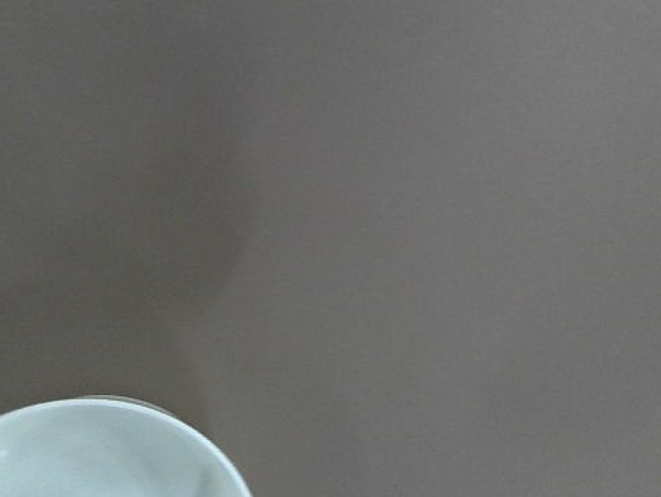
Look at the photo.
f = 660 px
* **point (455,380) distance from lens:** 29.0 cm
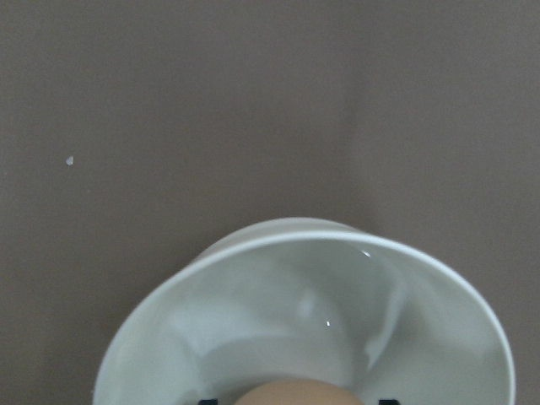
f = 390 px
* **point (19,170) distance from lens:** 15.0 cm
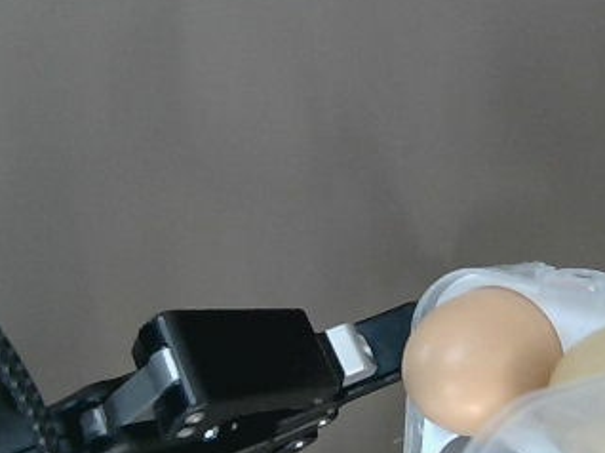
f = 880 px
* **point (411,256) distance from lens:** 32.4 cm
